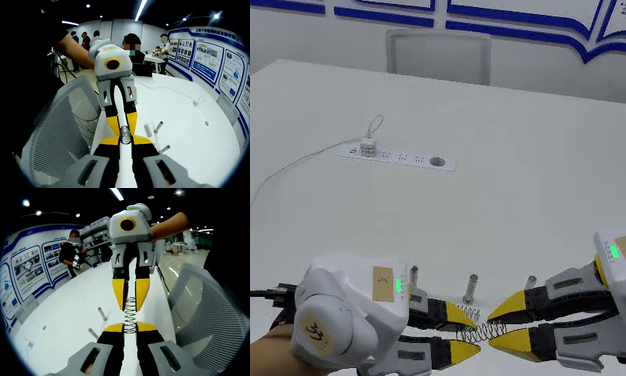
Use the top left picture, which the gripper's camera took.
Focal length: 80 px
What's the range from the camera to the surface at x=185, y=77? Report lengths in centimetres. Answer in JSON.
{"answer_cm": 249.6}

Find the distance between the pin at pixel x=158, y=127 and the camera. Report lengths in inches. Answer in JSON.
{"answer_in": 10.1}

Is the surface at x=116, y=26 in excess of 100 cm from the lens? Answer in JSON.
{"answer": true}

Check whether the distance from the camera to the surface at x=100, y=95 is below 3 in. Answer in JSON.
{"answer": false}

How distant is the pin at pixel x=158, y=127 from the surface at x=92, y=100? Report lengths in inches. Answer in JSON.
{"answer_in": 11.2}

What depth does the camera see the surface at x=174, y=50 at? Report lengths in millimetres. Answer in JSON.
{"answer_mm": 2977}

